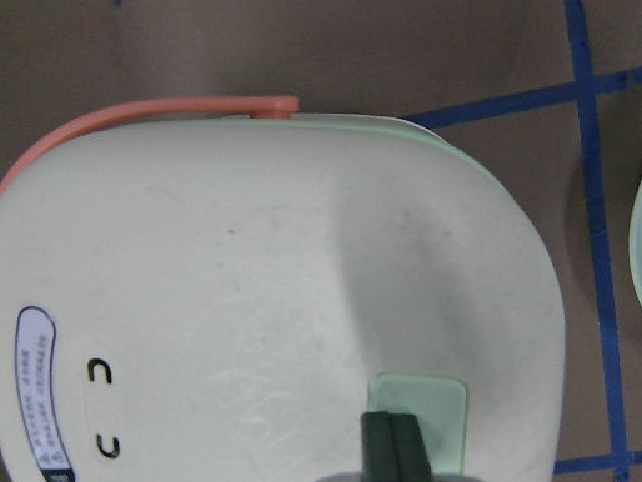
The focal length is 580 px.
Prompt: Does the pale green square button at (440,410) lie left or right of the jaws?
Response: right

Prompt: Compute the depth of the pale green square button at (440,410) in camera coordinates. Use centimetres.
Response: 16.3 centimeters

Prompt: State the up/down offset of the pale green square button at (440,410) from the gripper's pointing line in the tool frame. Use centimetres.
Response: up by 1.0 centimeters

